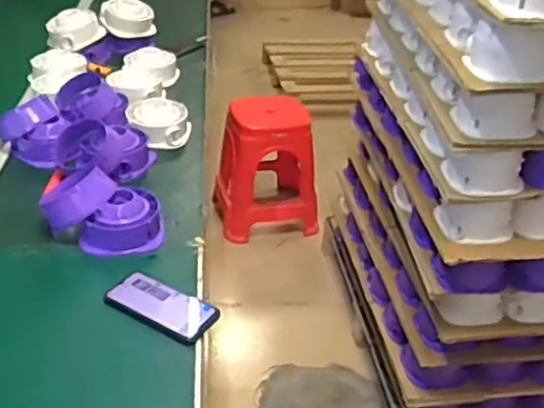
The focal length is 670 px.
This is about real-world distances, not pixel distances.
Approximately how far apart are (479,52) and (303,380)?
3.816 ft

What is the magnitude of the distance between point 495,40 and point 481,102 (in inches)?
4.35

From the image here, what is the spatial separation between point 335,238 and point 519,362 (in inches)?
34.99

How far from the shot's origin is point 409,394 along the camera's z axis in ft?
5.22

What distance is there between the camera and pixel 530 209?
4.318ft

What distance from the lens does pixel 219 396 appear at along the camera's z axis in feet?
6.26

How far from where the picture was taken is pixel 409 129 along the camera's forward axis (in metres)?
1.57

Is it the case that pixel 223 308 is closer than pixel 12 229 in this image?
No

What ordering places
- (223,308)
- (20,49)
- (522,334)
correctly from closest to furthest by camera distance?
(522,334) → (223,308) → (20,49)

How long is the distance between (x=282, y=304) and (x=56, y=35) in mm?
1104

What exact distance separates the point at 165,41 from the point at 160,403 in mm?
1532

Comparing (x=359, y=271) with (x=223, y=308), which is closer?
(x=359, y=271)

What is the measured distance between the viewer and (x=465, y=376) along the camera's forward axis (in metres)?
1.59

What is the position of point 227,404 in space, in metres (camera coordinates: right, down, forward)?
(-0.125, 0.564, 1.877)

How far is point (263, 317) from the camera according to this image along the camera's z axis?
2217 mm

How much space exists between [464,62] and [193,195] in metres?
0.56

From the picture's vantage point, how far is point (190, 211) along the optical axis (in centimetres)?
121.2

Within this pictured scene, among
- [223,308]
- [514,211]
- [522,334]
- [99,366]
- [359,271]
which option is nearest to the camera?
[99,366]

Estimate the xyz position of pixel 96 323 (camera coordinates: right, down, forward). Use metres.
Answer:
(-0.248, 0.168, 0.935)

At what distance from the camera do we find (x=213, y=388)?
6.390ft

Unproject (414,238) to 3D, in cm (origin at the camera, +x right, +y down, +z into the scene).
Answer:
(33.0, 7.9, 155.7)

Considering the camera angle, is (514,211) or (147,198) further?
(514,211)

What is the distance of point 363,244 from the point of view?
6.645 feet
